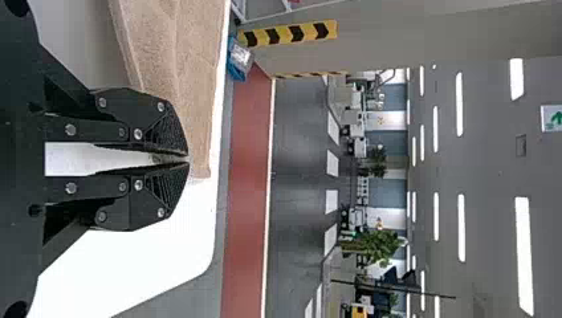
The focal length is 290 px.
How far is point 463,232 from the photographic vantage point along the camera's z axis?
5.39m

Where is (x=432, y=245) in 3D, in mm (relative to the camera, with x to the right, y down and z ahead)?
(4224, 2524, 8195)

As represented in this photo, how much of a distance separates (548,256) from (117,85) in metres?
3.82

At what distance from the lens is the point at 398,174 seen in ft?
46.66

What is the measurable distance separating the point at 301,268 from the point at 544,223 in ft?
9.92

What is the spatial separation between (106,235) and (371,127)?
47.731ft

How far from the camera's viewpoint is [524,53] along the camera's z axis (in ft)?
7.44

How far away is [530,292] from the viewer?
3047mm

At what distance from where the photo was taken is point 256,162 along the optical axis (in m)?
2.80

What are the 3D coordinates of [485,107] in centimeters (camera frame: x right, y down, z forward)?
(311.3, -77.4, 443.1)

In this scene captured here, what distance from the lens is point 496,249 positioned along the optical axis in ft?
12.97

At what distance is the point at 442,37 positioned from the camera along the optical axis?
2.10m

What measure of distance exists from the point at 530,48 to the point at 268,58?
2.07 metres

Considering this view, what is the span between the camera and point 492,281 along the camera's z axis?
13.354 feet

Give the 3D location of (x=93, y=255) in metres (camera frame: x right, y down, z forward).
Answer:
(-0.204, 0.103, 0.303)

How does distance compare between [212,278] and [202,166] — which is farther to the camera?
[212,278]

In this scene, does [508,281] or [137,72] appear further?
[508,281]

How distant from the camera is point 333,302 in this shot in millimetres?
7138

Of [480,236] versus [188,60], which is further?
[480,236]

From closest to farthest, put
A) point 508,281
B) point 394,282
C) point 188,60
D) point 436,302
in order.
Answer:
point 188,60
point 508,281
point 394,282
point 436,302

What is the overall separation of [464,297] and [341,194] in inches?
169.52

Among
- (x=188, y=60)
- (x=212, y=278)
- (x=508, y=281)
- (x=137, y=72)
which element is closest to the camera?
(x=137, y=72)

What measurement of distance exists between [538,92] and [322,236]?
437.3 centimetres
